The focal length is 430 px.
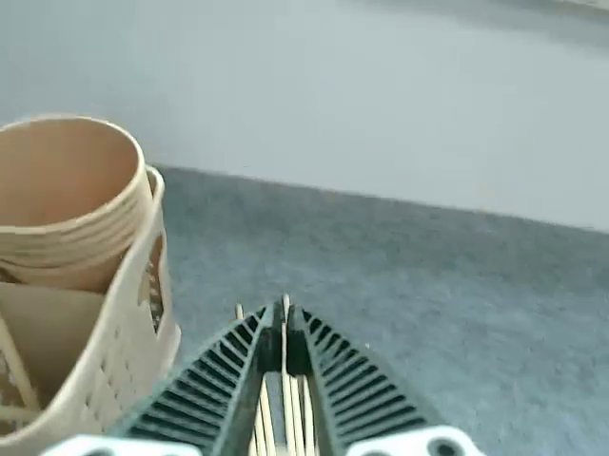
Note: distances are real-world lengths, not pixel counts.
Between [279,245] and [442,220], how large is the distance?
0.624ft

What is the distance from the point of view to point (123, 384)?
218 millimetres

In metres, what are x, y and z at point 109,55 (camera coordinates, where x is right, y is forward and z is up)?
(-0.189, 0.394, 0.159)

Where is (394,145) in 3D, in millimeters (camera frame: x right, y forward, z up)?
(82, 449, 87)

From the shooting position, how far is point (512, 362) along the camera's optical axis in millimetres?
362

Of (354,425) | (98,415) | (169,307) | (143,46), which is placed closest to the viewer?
(354,425)

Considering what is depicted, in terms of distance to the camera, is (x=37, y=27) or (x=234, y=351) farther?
(x=37, y=27)

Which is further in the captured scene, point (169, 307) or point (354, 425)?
point (169, 307)

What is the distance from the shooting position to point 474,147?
17.60 inches

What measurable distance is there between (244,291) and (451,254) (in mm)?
217

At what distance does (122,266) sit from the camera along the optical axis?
0.191 meters

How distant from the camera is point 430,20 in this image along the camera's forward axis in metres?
0.360

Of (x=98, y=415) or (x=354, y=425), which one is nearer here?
(x=354, y=425)

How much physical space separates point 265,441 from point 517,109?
1.198 feet

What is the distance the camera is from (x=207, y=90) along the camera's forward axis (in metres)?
0.414

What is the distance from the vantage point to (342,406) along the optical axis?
8.7 centimetres

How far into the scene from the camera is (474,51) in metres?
0.377

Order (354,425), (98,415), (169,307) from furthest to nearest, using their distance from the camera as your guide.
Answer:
1. (169,307)
2. (98,415)
3. (354,425)

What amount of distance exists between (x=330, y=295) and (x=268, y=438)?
132mm

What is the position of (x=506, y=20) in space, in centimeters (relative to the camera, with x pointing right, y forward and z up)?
(15.7, 35.6, 17.2)

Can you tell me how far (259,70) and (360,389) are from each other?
14.24 inches

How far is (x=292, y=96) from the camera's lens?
41.5cm

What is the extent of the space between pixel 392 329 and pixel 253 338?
277mm
